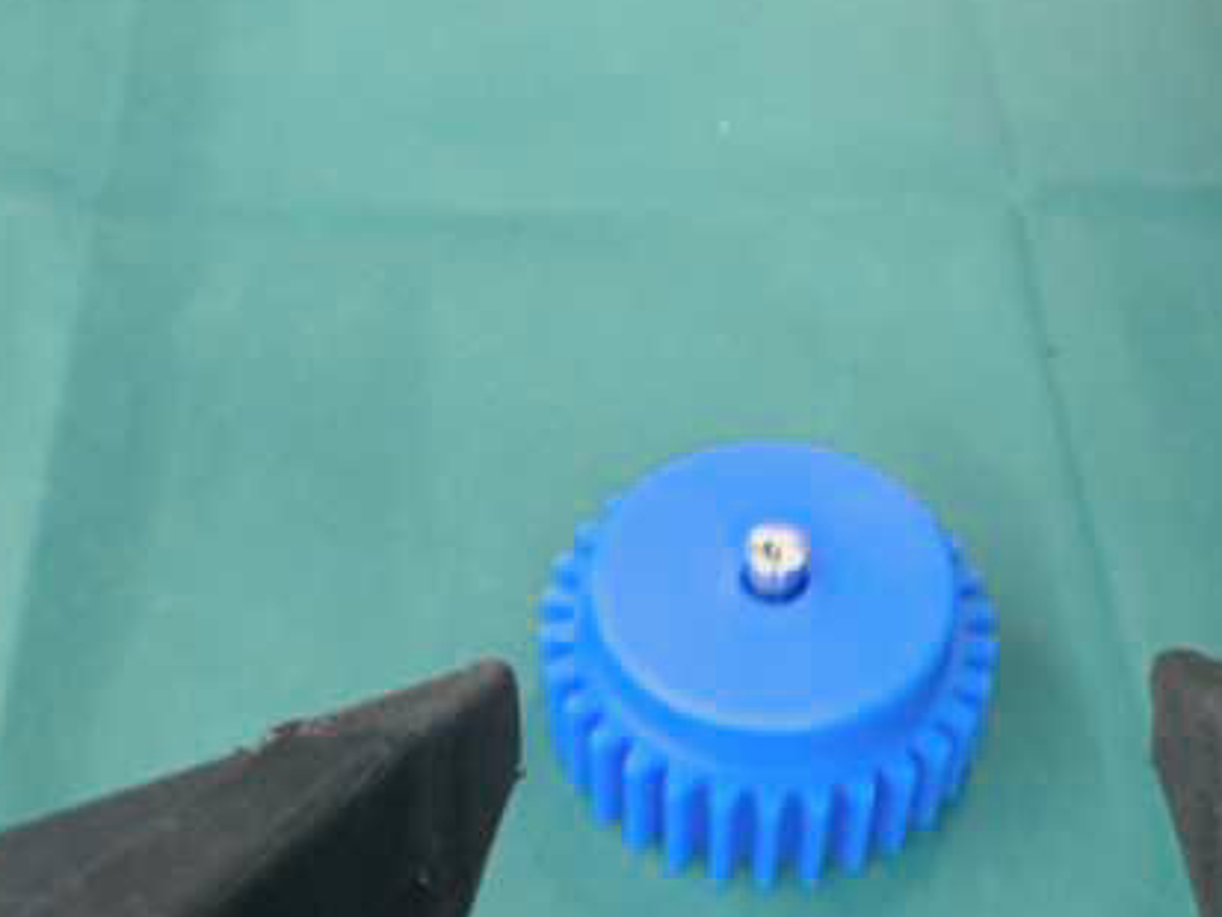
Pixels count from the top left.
From the image, the width of the gear at (767,664) is estimated at 8.8 cm.
The gear at (767,664) and the hub at (773,560) are 2.1 cm apart.
Looking through the camera, the gear at (767,664) is about 35.6 cm away.
